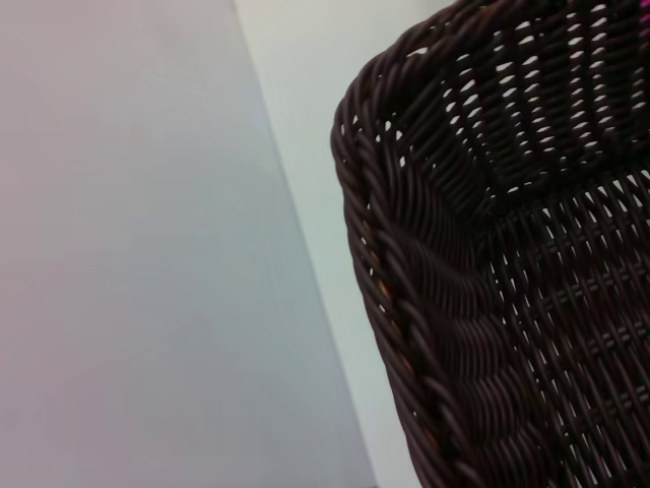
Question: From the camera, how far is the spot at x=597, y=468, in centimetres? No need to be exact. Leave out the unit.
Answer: 33

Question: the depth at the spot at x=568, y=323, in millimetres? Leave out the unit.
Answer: 358

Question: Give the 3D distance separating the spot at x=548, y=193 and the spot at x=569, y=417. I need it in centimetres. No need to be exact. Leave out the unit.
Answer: 13

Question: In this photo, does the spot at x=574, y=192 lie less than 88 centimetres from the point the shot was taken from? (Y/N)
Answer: Y

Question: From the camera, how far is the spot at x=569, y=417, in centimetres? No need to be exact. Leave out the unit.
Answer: 34

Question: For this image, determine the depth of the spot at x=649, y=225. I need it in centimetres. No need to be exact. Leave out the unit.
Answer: 36

